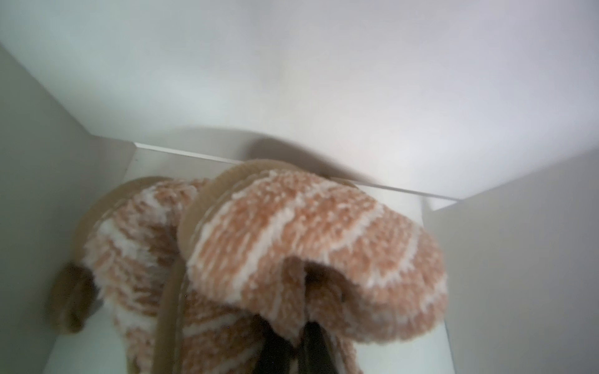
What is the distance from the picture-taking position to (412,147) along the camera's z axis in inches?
3.04

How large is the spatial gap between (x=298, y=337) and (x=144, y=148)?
103mm

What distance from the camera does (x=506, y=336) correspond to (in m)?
0.089

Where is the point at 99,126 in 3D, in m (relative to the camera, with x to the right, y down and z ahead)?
(-0.078, -0.022, 0.083)

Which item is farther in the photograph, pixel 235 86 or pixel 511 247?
pixel 511 247

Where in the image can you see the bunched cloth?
[307, 236]

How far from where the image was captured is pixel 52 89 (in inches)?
2.67

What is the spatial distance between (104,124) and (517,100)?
0.137 meters

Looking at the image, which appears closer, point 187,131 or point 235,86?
point 235,86

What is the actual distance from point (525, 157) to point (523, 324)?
6.3 centimetres

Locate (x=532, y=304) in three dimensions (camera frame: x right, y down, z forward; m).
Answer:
(0.093, 0.044, 0.082)

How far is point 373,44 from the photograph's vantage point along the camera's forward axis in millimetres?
47

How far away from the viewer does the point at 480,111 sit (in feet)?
0.197

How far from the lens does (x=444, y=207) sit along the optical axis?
0.122m

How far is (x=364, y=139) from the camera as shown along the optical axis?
0.076 metres

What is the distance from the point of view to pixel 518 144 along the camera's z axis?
2.79 inches

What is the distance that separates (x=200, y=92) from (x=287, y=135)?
3.1 centimetres
